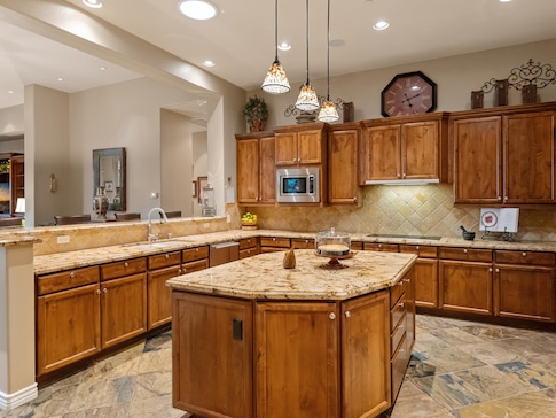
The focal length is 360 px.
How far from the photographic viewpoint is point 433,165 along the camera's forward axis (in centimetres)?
436

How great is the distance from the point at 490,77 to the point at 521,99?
45 centimetres

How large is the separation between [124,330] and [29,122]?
5.12 meters

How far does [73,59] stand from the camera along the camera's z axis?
5.36 metres

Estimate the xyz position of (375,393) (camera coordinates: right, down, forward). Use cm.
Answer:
(57, 107, 205)

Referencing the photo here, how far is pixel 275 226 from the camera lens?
5912mm

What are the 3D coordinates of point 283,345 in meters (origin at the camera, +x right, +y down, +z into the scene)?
(0.03, 0.73, 1.90)

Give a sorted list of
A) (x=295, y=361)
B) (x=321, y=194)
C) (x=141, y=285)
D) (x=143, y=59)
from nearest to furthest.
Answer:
1. (x=295, y=361)
2. (x=141, y=285)
3. (x=143, y=59)
4. (x=321, y=194)

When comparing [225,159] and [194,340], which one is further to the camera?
[225,159]

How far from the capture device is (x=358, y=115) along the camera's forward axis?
5.14m

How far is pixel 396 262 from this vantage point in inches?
107

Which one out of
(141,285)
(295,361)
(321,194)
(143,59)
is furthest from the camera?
(321,194)

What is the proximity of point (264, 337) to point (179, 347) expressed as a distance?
23.8 inches

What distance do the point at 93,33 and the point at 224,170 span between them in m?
2.47

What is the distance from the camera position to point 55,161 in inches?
273

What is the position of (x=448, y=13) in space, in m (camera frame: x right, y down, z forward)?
(1.67, -1.90, 3.52)

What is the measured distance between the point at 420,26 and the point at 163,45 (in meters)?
2.86

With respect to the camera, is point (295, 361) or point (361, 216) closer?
point (295, 361)

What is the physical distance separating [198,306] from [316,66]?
12.8 ft

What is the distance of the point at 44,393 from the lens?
2.66m

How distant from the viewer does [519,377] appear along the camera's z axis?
8.99 feet

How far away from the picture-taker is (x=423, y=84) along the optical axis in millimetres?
4684

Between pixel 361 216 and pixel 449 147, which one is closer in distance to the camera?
pixel 449 147
